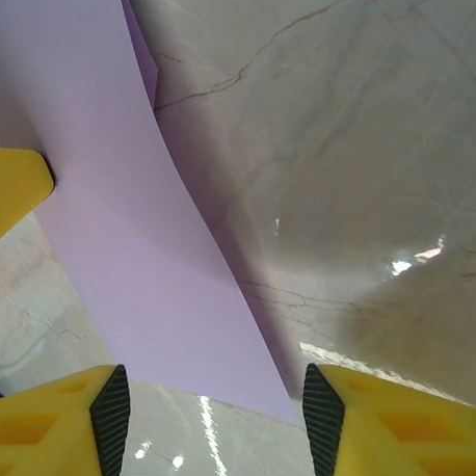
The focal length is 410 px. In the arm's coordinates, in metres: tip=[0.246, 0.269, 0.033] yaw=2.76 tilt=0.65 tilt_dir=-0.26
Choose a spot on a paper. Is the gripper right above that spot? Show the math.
Paper: at (122, 241)
Spot straight below the gripper: (269, 324)
Error right in the picture ~ -0.056 m
Error up in the picture ~ 0.006 m
Picture right, in the arm's axes = (cos(yaw), sin(yaw)) = (cos(2.76), sin(2.76)) = (-0.928, 0.372)
Picture up, in the arm's axes = (-sin(yaw), cos(yaw)) = (-0.372, -0.928)
Move = error right * picture right + error up * picture up = -0.056 * (-0.928, 0.372) + 0.006 * (-0.372, -0.928) = (0.050, -0.026) m
New position = tip + move = (0.246, 0.269) + (0.050, -0.026) = (0.296, 0.243) m
Length of the move = sqrt(0.050**2 + (-0.026)**2) = 0.056 m
Lined up (within 0.02 m)? 0.056 >= 0.02, so no
